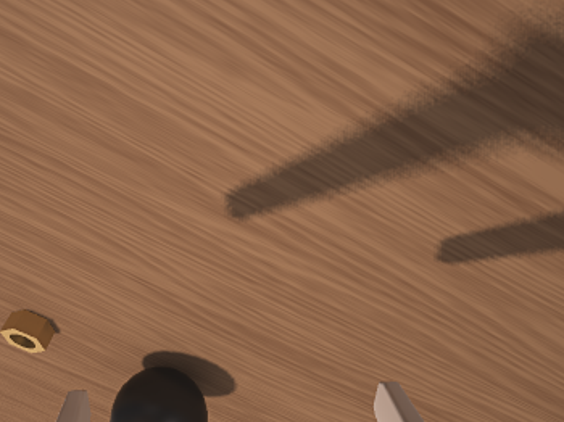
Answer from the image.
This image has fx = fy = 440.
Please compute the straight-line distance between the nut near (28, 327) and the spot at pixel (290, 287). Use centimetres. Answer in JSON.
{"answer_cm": 12.3}
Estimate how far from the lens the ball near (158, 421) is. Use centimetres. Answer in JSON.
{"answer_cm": 17.1}
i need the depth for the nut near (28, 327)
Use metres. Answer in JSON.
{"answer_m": 0.181}
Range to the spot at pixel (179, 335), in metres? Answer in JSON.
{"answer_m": 0.180}
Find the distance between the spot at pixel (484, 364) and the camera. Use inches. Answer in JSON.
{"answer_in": 6.4}
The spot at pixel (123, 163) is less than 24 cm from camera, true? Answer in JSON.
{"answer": true}
